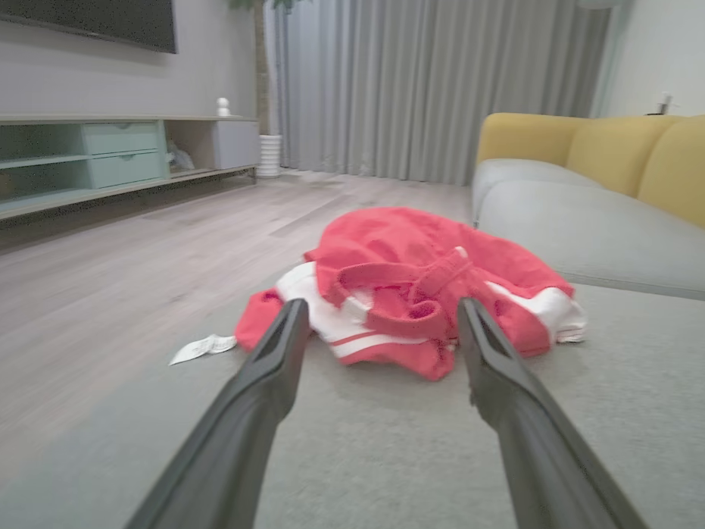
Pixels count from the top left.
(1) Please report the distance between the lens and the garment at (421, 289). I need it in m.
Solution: 0.282 m
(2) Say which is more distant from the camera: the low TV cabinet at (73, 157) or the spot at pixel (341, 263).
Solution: the low TV cabinet at (73, 157)
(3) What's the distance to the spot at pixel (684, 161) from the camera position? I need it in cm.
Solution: 116.3 cm
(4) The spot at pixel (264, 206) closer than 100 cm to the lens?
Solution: no
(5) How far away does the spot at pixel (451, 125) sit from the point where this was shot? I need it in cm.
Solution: 357.8 cm
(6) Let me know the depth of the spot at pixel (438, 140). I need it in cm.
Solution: 365.9 cm
